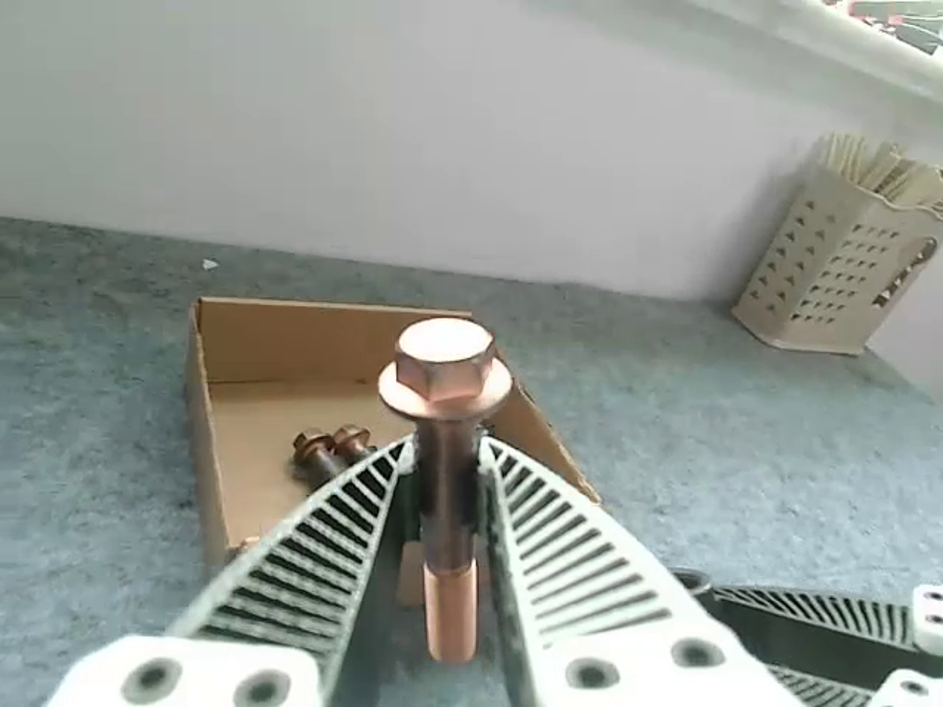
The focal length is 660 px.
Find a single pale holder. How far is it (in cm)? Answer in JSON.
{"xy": [833, 251], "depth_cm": 57.6}
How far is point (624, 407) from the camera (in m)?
0.458
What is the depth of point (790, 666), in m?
0.173
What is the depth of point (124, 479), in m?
0.282
